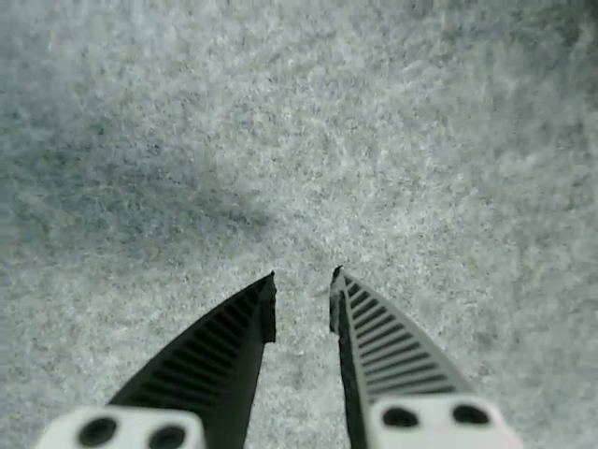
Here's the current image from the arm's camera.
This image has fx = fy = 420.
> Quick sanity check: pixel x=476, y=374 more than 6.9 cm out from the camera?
yes
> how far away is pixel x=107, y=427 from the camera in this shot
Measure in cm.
7.0
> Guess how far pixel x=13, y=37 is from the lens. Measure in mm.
147
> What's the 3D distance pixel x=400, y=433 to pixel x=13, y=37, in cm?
17.2
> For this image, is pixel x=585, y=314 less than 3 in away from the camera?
no
